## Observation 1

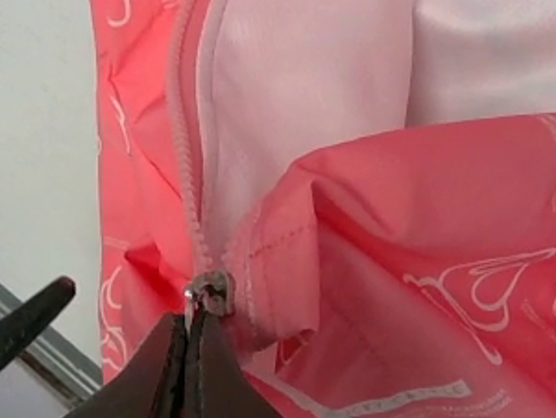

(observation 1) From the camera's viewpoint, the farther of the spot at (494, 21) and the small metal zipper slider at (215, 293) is the spot at (494, 21).
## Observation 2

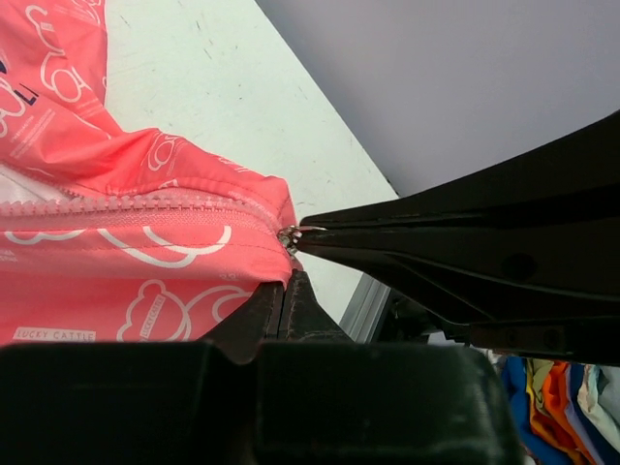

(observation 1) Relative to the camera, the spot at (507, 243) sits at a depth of 23.2 cm.
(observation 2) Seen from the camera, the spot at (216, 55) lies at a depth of 50.2 cm.
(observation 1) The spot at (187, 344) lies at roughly 12.0 cm from the camera.
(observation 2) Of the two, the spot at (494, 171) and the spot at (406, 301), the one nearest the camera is the spot at (494, 171).
